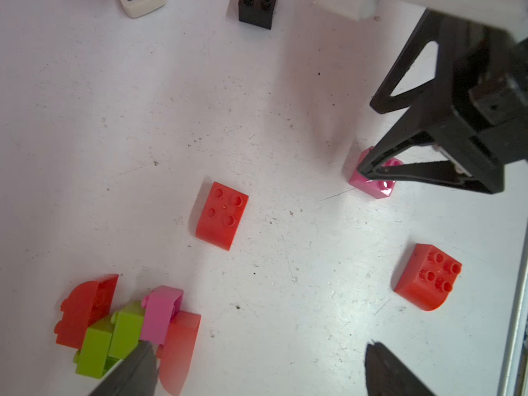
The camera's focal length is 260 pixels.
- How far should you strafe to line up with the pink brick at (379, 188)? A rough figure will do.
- right 106 millimeters
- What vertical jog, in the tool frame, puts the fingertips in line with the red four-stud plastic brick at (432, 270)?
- down 53 millimeters
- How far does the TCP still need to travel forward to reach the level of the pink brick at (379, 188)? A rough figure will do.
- 146 millimeters
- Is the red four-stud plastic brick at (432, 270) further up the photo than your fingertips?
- yes
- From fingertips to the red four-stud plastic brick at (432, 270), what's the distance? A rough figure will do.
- 190 millimeters
